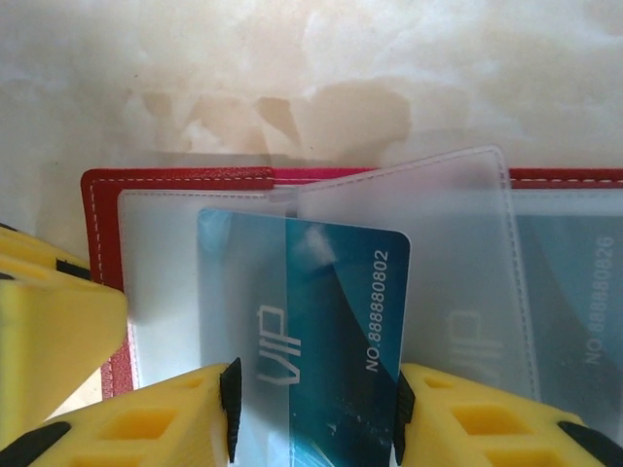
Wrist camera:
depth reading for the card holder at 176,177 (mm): 111
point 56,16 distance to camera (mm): 115
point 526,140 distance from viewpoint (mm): 86
